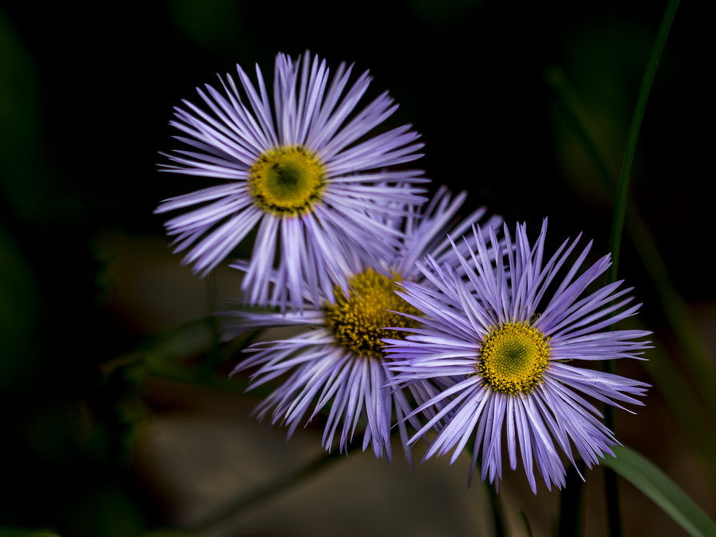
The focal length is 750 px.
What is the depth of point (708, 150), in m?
0.167
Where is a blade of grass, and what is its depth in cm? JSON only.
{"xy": [689, 345], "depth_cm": 12.7}
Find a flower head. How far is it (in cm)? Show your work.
Location: (517, 354)
Opposite edges: (464, 239), (563, 484)
Size in the image = √((563 - 464)² + (484 - 239)²) = 264 px
Real size ≈ 3.1 cm
Distance = focal length · real size / size in the image = 750 · 3.1 / 264 = 8.8 cm
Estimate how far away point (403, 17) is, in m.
0.150
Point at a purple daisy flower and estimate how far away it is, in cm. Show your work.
Location: (353, 341)
Opposite edges: (288, 432), (462, 194)
Size in the image = √((462 - 288)² + (432 - 194)²) = 295 px
Real size ≈ 3.9 cm
Distance = focal length · real size / size in the image = 750 · 3.9 / 295 = 9.9 cm
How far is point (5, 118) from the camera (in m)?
0.132
